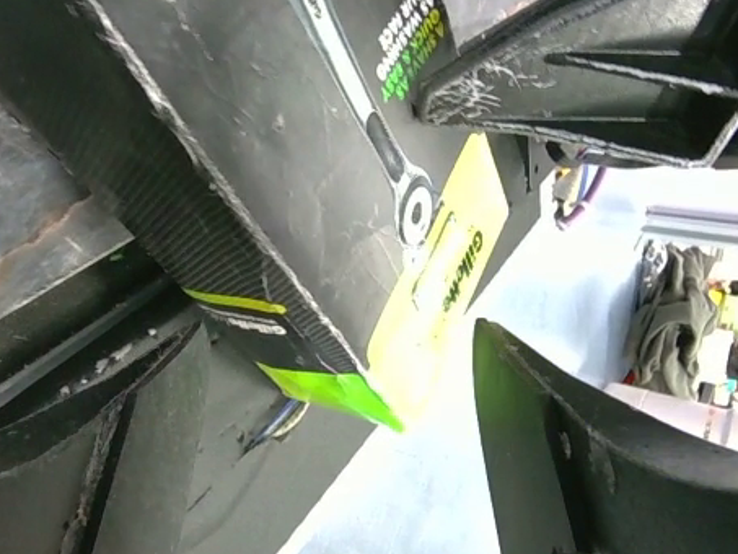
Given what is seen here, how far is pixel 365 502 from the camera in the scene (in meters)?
0.30

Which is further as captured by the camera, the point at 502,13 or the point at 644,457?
the point at 502,13

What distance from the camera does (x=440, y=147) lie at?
0.632 ft

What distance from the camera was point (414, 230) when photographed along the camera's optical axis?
187 millimetres

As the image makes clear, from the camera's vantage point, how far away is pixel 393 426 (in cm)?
20.6

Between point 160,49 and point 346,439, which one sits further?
point 346,439

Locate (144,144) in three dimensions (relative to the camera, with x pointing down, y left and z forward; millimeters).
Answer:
(-25, 42, 116)

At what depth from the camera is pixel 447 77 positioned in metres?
0.17

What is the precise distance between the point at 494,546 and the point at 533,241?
8.92 inches

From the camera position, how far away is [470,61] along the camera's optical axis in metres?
0.16

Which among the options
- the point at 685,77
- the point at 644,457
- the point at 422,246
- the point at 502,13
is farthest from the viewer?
the point at 502,13

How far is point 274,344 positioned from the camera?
0.586 ft

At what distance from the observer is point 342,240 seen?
157 mm

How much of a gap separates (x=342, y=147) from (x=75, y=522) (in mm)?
101

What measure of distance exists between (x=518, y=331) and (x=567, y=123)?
0.29 m

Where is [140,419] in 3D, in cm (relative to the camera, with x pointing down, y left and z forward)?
(2.2, 3.6, 9.9)

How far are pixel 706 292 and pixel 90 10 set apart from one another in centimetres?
89.6

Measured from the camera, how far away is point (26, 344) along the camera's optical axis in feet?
0.49

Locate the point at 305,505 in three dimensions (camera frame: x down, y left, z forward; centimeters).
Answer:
(9.1, 2.5, 25.4)

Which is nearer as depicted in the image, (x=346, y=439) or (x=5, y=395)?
(x=5, y=395)

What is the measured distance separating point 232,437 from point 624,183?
558 mm

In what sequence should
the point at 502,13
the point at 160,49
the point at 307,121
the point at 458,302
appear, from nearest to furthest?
the point at 160,49
the point at 307,121
the point at 458,302
the point at 502,13

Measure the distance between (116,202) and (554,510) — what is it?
0.11 m
